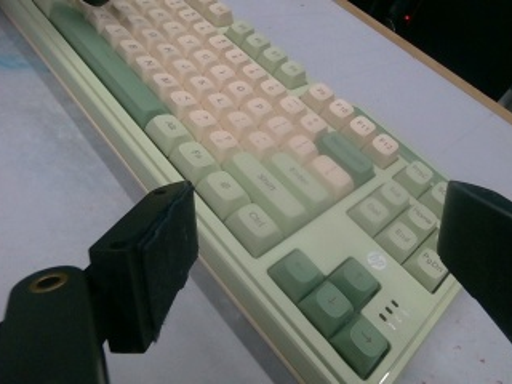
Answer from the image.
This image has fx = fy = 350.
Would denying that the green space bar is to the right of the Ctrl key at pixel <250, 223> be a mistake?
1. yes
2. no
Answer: 2
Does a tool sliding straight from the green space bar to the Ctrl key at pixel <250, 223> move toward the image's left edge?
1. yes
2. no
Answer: 2
